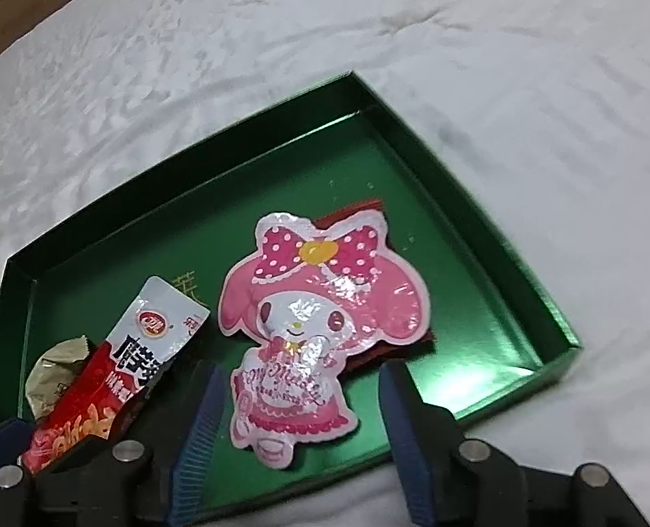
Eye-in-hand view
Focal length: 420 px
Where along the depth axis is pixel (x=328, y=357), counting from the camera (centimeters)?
16.9 cm
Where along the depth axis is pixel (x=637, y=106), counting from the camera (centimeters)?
19.8 cm
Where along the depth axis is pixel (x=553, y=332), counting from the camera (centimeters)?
13.7 cm
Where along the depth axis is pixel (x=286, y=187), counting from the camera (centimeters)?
25.5 cm
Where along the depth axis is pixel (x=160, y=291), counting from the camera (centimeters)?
22.4 cm
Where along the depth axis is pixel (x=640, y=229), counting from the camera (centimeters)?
15.6 cm
